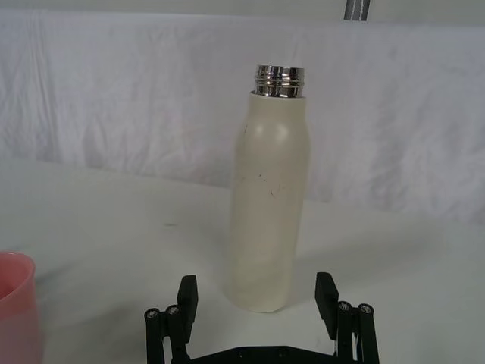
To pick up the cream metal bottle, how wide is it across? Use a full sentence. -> Side to side, the width of the cream metal bottle is about 6.0 cm.
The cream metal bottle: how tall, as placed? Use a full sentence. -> The cream metal bottle rises 22.3 cm from the work surface.
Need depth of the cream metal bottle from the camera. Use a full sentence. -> Measured from the camera, the cream metal bottle is 22.6 cm away.
